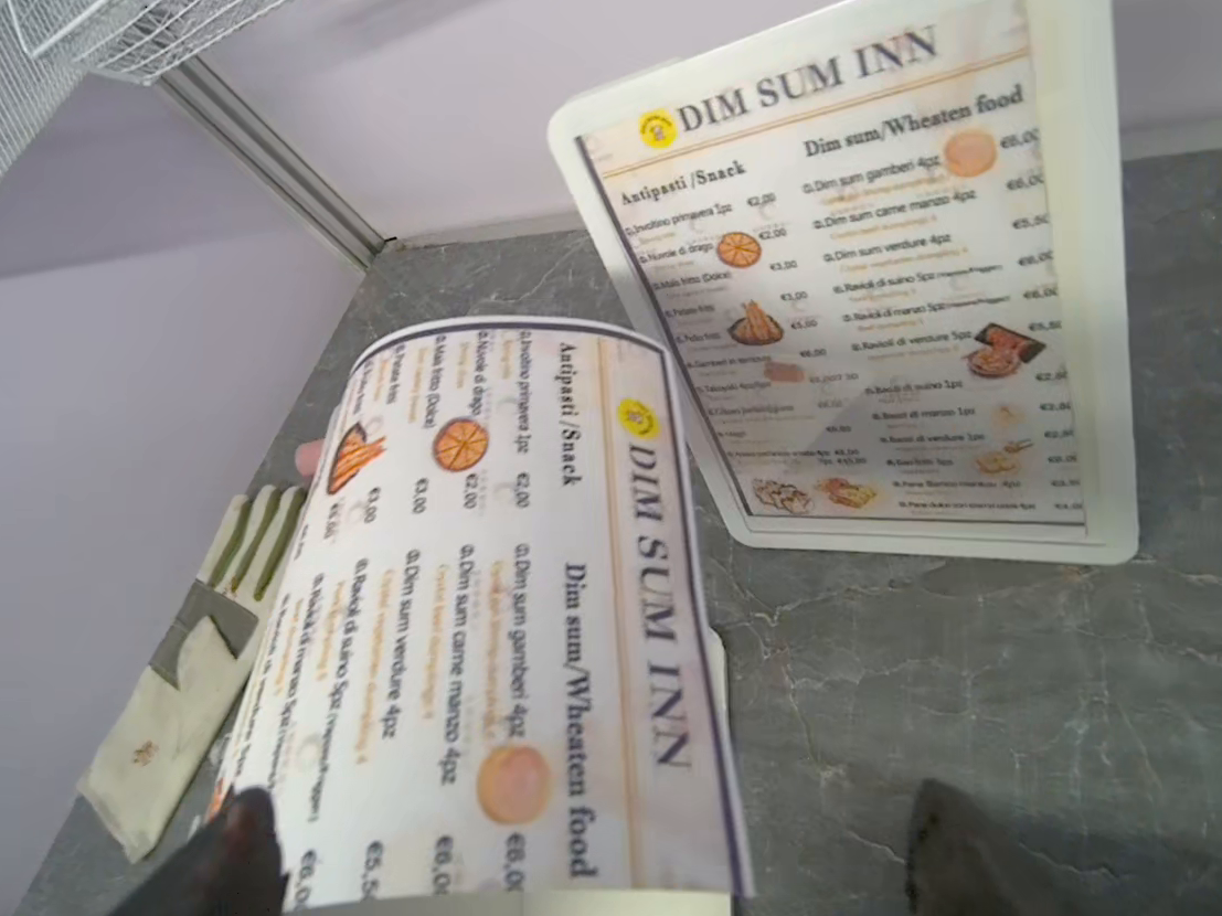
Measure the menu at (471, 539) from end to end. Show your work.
Physical span ≈ 13.3 cm
Edges: (463, 320), (485, 890)
Span in the image = √((485 - 463)² + (890 - 320)²) = 570 px
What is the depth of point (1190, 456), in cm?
29.5
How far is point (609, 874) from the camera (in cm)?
13.7
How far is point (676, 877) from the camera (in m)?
0.14
